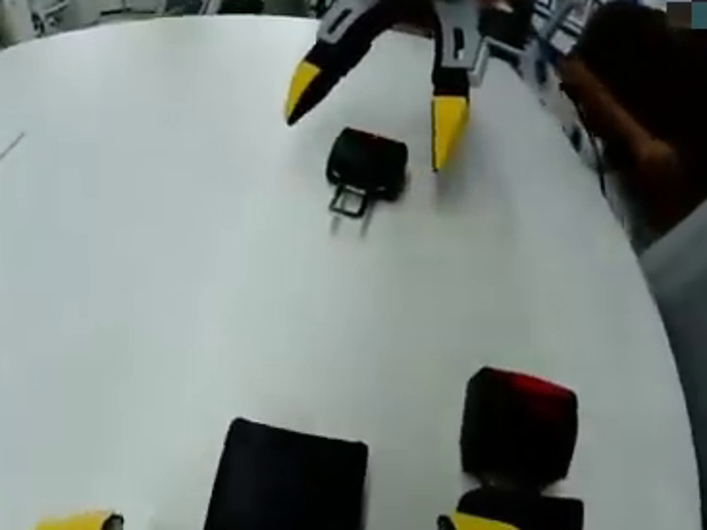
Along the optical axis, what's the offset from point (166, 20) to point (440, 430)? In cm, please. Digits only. -40.9
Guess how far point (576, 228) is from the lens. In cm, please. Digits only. 30.0
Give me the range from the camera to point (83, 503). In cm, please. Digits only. 11.6
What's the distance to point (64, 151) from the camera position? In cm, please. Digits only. 27.2
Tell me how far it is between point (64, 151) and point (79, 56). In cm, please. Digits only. 31.7
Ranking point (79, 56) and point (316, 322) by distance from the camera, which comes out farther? point (79, 56)
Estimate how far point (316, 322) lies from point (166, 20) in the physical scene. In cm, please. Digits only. 67.5
